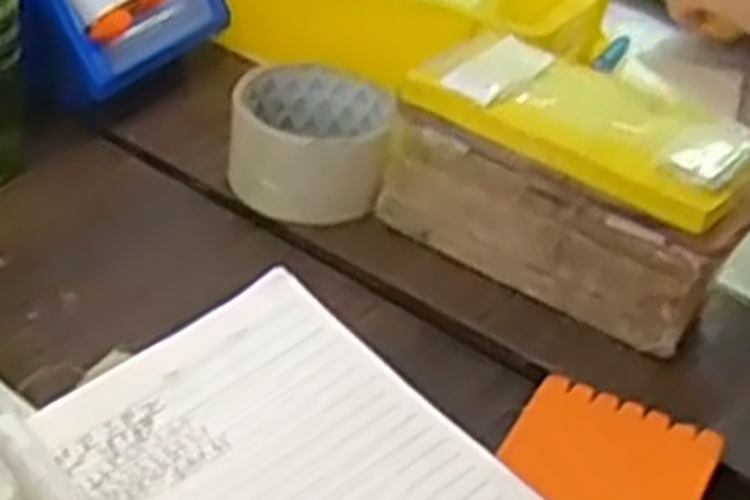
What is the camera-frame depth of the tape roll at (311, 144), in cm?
63.7
